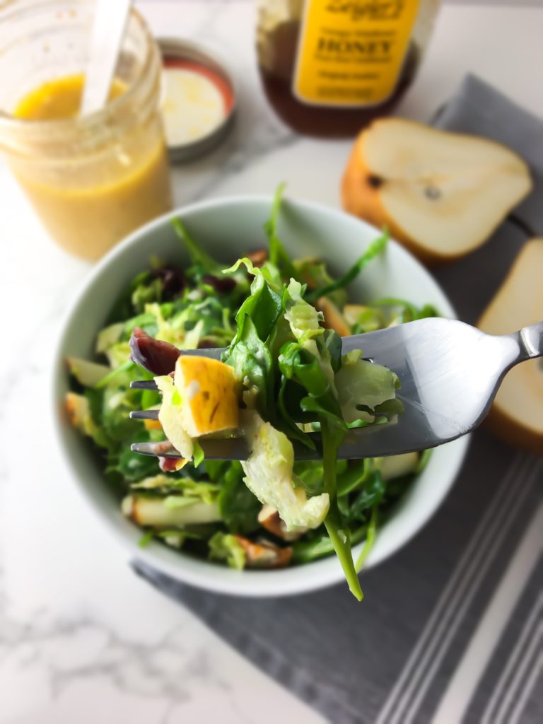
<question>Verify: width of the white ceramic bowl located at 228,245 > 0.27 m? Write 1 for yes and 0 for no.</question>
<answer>0</answer>
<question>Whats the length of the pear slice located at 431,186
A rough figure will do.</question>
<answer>0.08 m.</answer>
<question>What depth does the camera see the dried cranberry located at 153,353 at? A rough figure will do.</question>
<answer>0.27 m.</answer>
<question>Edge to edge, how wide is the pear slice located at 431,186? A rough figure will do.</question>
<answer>0.06 m.</answer>
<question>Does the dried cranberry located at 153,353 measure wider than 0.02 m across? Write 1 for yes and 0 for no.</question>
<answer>0</answer>
